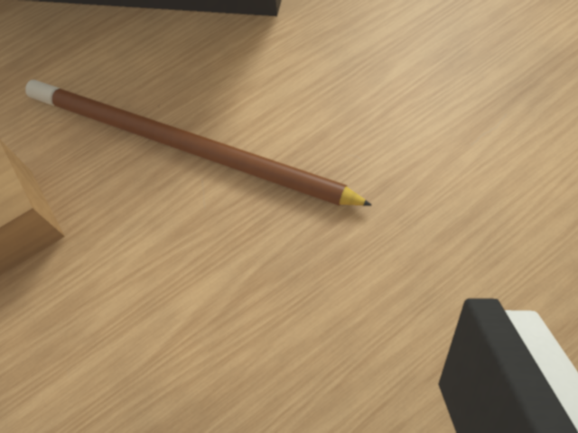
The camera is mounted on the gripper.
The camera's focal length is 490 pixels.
quick q: the surface at (x=243, y=413) under 0.2 meters from the cam?
Answer: yes
quick q: the pen at (x=198, y=145) under 0.093 meters from the cam?
Answer: no
quick q: the surface at (x=175, y=347) under 0.08 meters from the cam?
Answer: no
quick q: the surface at (x=435, y=33) under 0.5 meters from the cam?
Answer: yes
quick q: the surface at (x=422, y=218) under 0.1 meters from the cam?
Answer: no
quick q: the surface at (x=288, y=391) under 0.3 meters from the cam?
Answer: yes
Any idea how far the surface at (x=410, y=326) is from the pen at (x=198, y=145)?
Answer: Estimated: 0.096 meters.
